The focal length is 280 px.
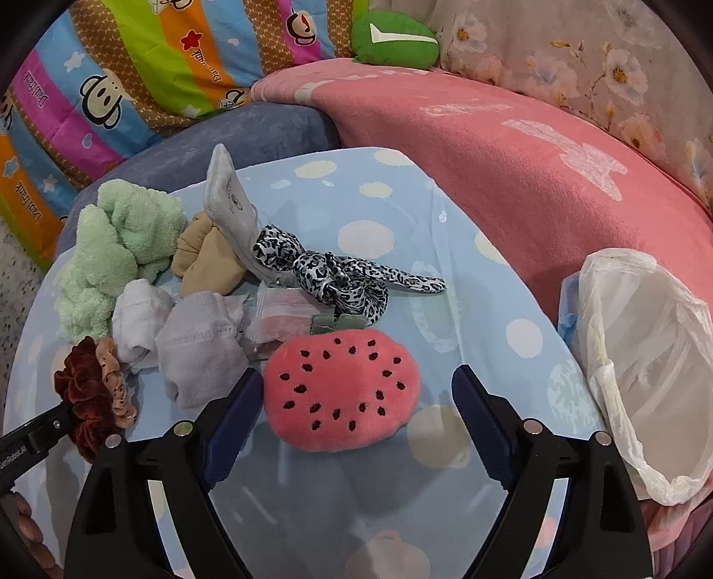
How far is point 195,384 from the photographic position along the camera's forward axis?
0.10m

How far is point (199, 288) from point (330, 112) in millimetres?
522

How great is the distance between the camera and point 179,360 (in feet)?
0.33

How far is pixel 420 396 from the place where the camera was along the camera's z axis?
13.9 centimetres

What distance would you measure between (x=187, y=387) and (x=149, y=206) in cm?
15.1

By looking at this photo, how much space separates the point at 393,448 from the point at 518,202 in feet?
1.05

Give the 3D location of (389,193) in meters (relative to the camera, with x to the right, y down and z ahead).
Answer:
(0.031, -0.106, 0.261)

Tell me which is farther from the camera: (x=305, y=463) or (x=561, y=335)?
(x=561, y=335)

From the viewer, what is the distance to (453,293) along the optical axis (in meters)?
0.18

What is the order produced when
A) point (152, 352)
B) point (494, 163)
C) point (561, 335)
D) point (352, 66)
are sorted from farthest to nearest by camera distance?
1. point (352, 66)
2. point (494, 163)
3. point (561, 335)
4. point (152, 352)

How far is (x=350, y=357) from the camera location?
0.373ft

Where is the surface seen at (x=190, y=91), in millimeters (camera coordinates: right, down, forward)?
(-489, -604, 516)

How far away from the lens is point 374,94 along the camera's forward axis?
0.41m

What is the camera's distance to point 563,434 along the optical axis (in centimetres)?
11.4

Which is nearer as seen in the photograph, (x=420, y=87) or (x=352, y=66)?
(x=420, y=87)

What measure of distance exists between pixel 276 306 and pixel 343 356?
0.06 m

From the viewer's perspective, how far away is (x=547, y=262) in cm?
29.5

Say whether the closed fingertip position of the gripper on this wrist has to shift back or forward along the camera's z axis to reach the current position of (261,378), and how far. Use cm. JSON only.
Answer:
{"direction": "back", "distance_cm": 2.0}

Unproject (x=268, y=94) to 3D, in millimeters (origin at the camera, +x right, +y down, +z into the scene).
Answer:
(-270, -618, 632)

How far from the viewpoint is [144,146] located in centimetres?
54.5

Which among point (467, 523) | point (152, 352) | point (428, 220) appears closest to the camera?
point (467, 523)

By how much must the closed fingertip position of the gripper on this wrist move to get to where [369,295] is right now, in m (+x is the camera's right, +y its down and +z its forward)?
(0.005, -0.039, 0.035)

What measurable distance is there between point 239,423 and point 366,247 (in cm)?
15.9

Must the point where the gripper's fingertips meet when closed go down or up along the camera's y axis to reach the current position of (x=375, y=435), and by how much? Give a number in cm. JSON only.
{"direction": "down", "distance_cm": 2.3}

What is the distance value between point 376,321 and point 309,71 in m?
0.90

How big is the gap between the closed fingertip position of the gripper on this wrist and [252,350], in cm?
6.1

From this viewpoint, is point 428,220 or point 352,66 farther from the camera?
point 352,66
